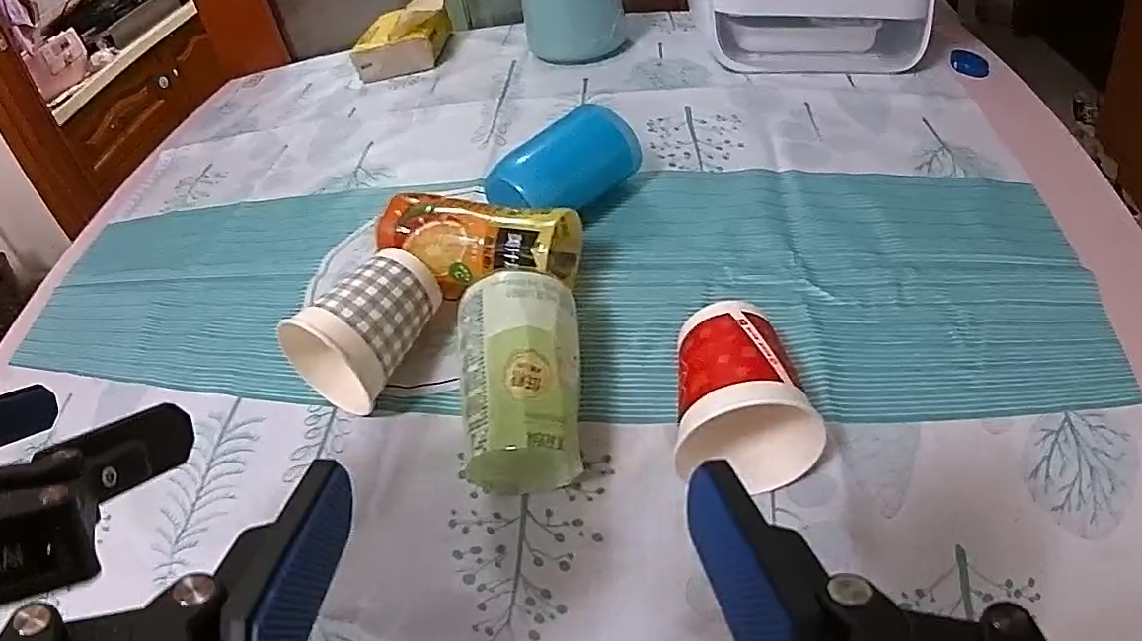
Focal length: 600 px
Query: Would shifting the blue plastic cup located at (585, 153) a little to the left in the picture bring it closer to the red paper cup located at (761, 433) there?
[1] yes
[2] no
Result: 2
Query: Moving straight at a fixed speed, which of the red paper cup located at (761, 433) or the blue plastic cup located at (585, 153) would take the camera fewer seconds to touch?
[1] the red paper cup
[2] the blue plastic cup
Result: 1
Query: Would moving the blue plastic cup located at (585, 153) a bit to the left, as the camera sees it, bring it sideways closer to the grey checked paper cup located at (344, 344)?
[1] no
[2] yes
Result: 2
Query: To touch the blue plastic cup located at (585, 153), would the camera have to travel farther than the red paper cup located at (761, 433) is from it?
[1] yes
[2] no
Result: 1
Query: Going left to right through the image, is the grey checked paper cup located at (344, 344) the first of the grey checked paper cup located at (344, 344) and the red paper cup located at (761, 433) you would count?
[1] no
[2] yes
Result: 2
